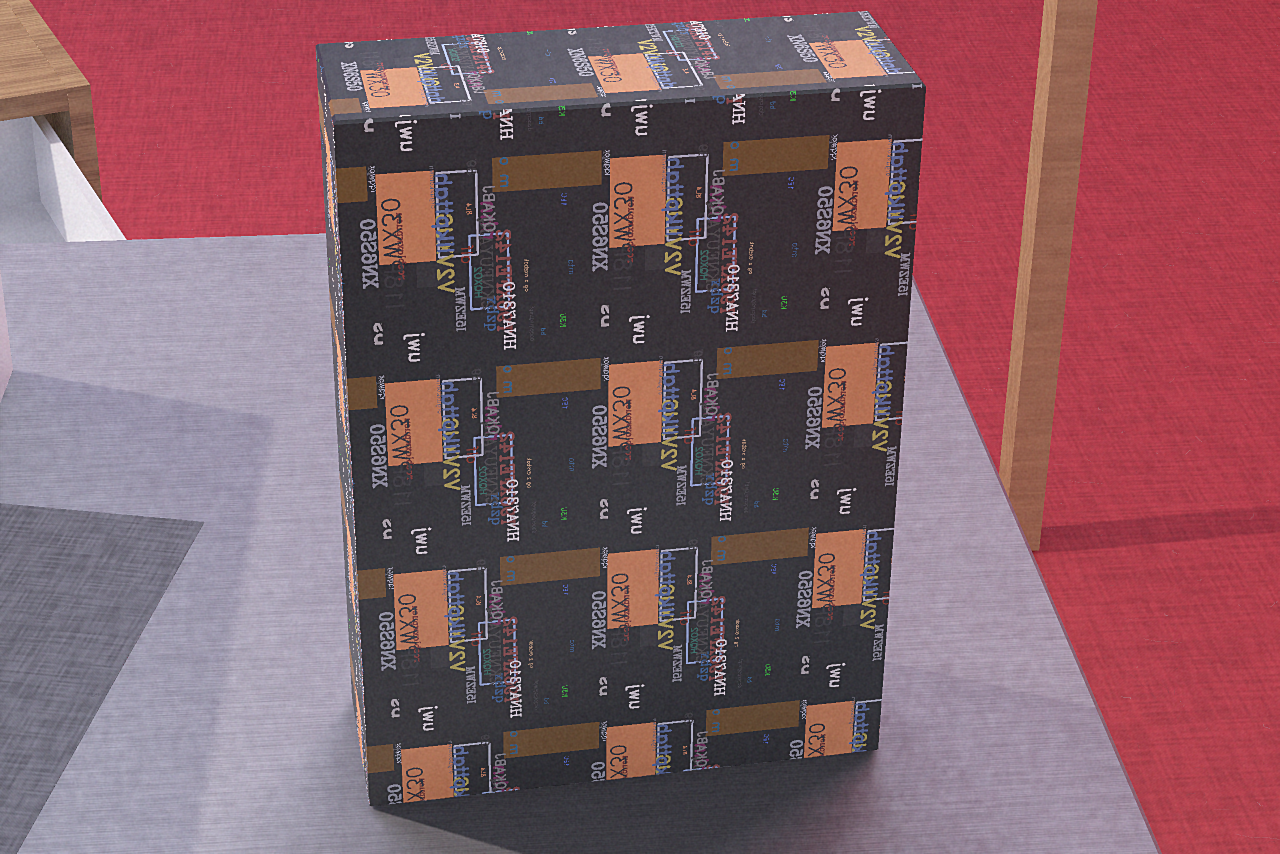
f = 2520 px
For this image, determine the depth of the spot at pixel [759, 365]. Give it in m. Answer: about 0.690 m
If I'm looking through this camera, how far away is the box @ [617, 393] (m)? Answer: about 0.686 m
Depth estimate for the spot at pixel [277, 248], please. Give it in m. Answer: about 1.063 m
